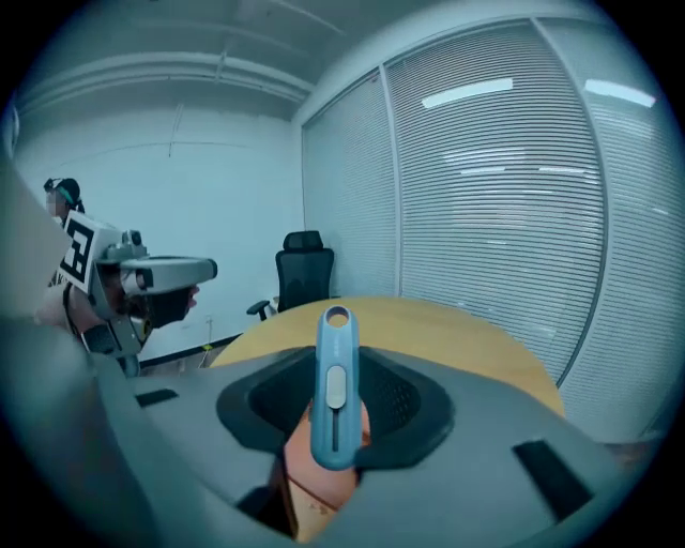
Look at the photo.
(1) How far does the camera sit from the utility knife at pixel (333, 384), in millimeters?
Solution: 90
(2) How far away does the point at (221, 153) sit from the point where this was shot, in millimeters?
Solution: 1189
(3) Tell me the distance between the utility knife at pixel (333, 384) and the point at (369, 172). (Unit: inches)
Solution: 46.7
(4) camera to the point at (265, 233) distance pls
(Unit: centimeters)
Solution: 163.6
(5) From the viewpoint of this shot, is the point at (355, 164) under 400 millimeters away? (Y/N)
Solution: N.
